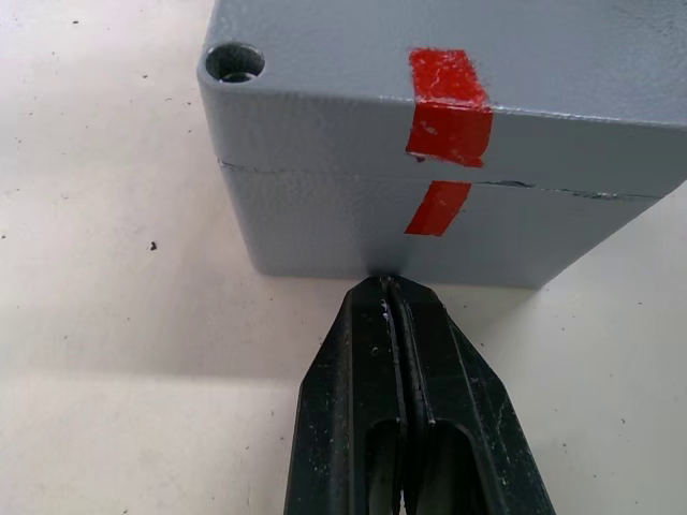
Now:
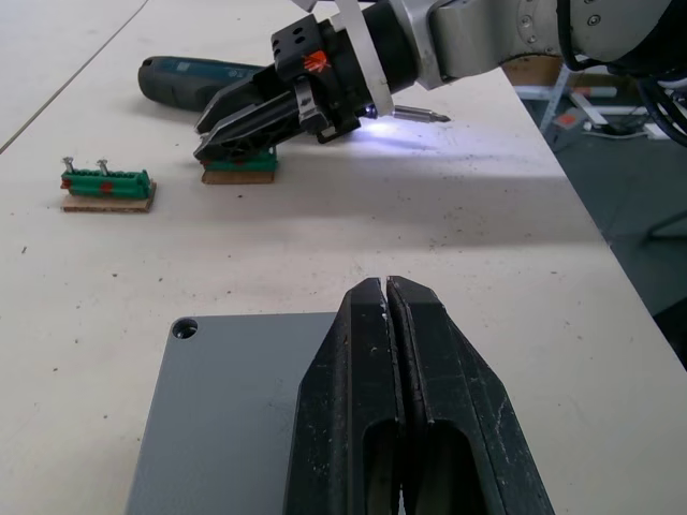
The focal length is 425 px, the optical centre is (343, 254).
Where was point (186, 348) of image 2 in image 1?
moved
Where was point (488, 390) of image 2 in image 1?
on the gripper
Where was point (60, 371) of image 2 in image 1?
[85, 25]
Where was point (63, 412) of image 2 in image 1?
[93, 65]
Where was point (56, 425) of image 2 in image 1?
[85, 76]
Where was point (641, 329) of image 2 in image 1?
out of view
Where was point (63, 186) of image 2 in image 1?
out of view
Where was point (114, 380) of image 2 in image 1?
[155, 41]
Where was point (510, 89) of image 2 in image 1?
out of view
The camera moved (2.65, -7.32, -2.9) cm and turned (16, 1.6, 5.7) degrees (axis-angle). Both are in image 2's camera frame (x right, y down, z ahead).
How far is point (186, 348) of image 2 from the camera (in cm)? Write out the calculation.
In image 1: it moved, so can't triangulate
Depth ≈ 12.2 cm
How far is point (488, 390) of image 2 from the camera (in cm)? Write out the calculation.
In image 1: it moves with the camera, so can't triangulate
Depth ≈ 6.3 cm
